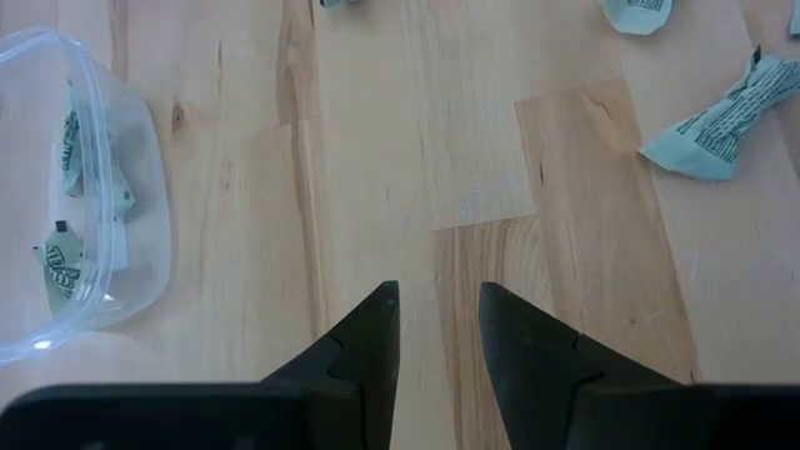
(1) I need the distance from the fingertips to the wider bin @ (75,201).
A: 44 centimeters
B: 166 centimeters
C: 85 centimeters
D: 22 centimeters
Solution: D
